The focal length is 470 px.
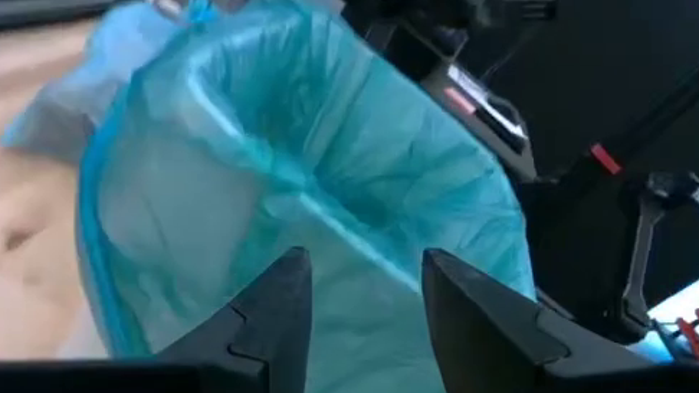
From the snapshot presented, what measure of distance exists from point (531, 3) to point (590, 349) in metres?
0.498

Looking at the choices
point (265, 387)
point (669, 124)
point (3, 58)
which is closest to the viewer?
point (265, 387)

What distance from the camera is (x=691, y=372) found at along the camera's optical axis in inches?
1.55

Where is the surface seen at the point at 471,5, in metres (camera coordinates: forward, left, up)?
(0.439, -0.114, 0.180)

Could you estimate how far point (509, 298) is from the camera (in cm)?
8.0

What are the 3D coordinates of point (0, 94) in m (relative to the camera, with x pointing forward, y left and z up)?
(0.479, 0.375, 0.110)

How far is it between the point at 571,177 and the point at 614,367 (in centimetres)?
75.6

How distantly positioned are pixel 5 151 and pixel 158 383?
0.515 m

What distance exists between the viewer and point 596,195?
2.587 feet

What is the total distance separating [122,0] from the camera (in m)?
0.756

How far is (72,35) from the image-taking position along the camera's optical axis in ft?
2.076

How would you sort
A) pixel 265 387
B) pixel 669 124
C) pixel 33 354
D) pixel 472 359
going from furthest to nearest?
pixel 669 124 > pixel 33 354 > pixel 472 359 > pixel 265 387

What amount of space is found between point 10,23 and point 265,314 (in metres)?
0.671

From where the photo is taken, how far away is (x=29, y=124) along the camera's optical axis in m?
0.428

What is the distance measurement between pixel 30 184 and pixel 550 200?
0.712 m

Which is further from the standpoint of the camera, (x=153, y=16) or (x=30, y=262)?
(x=153, y=16)

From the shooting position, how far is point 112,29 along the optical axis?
1.694ft

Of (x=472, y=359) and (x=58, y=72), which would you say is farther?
(x=58, y=72)

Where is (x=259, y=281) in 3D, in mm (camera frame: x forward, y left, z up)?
(85, 17, -16)

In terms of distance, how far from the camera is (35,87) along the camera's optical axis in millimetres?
518

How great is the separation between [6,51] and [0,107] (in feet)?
0.360

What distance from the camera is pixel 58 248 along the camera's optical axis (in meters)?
0.402

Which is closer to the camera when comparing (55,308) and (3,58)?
(55,308)
